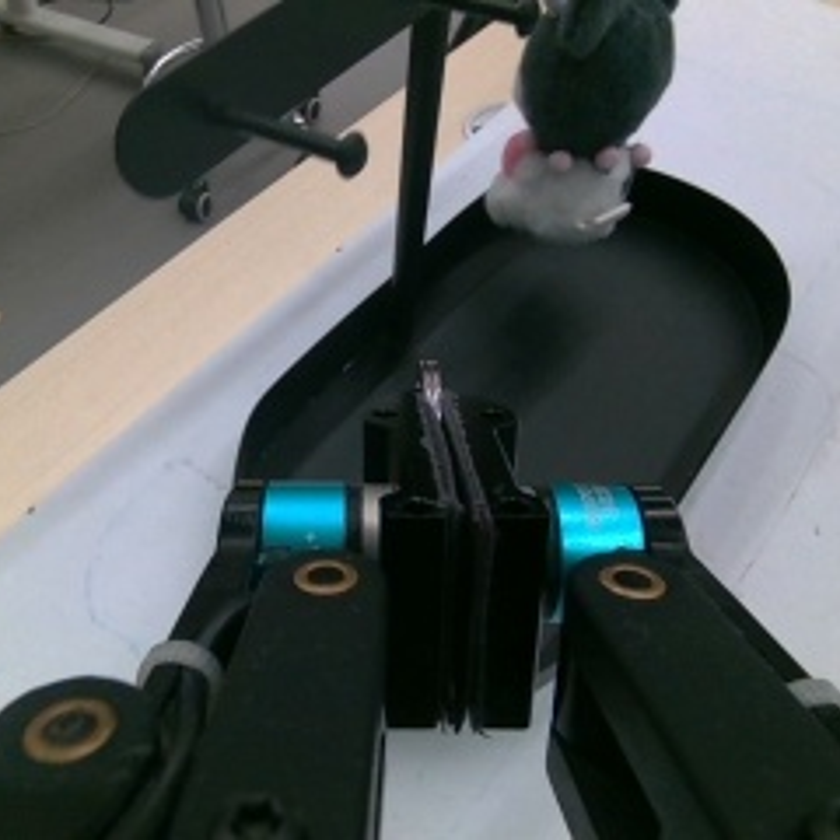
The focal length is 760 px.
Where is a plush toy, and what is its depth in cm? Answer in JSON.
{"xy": [600, 54], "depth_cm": 28.0}
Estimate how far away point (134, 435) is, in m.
0.340
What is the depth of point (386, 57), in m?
1.637
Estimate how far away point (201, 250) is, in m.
0.434
